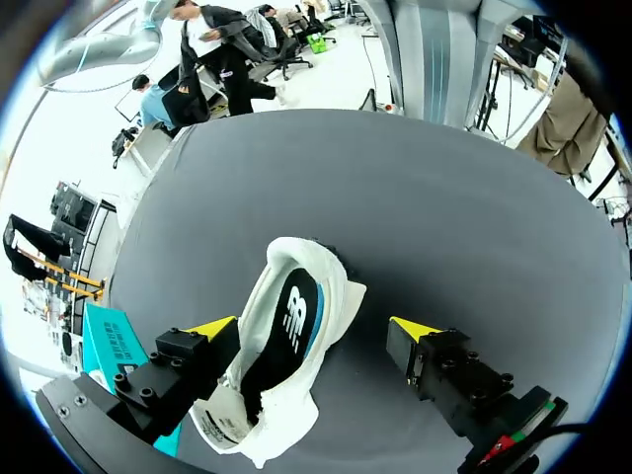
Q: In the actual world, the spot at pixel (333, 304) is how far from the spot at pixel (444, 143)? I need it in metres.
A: 0.301
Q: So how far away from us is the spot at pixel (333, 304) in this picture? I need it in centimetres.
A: 16.4
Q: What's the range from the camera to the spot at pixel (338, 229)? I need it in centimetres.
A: 26.8
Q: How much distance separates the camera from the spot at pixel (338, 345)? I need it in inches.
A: 8.6
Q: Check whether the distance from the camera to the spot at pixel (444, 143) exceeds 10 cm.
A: yes
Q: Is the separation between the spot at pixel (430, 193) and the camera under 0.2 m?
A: no
